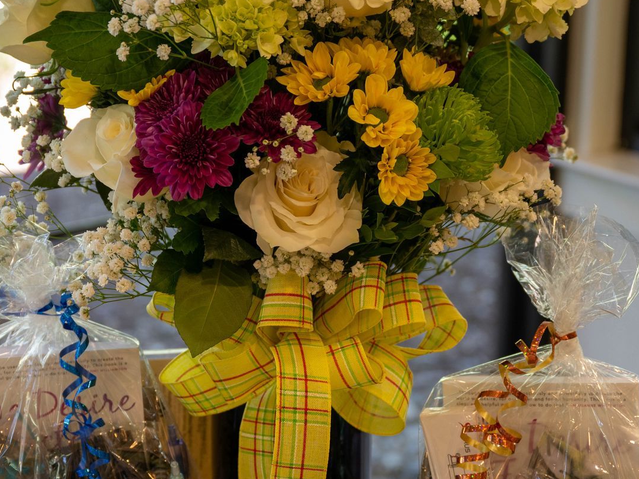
Estimate the distance from the camera to the orange curling ribbon located at (x=490, y=420).
about 1.45 m
In this picture, how far from the camera is the yellow plaid ribbon bow located at (x=312, y=374)?
about 1.44 m
What distance separates the blue curling ribbon located at (x=88, y=451) from the camera?
about 1.46 m
